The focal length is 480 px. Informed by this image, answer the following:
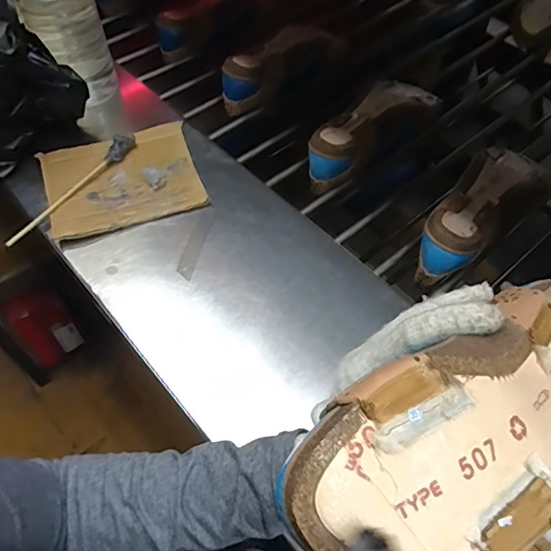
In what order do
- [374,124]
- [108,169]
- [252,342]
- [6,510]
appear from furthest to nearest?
[374,124] → [108,169] → [252,342] → [6,510]

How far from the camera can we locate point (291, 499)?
18.0cm

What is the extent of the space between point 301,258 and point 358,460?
1.127 ft

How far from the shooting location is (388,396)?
0.639ft

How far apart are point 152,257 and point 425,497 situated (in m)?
0.395

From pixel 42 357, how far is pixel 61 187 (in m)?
0.795

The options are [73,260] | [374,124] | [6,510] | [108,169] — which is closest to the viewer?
[6,510]

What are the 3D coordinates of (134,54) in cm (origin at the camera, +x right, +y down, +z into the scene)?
(-24.7, -38.8, 84.3)

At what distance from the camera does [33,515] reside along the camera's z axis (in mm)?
277

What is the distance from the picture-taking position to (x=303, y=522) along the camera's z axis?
0.587ft

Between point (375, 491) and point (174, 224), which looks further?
point (174, 224)

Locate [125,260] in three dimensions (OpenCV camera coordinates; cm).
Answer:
(-16.1, -1.6, 51.7)

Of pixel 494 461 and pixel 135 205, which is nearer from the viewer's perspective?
pixel 494 461

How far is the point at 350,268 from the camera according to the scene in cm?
51.5

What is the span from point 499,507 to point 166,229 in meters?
0.430

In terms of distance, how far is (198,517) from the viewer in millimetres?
300

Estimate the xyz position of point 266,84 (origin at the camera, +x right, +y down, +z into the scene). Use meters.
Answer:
(-0.013, -0.288, 0.724)

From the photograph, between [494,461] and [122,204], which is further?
[122,204]

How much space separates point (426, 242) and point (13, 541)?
43.8 centimetres

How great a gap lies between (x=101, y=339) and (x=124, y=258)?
0.843 meters

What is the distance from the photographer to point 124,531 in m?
0.310

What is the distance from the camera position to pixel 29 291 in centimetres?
102.1

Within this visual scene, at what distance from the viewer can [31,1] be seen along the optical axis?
58.6cm
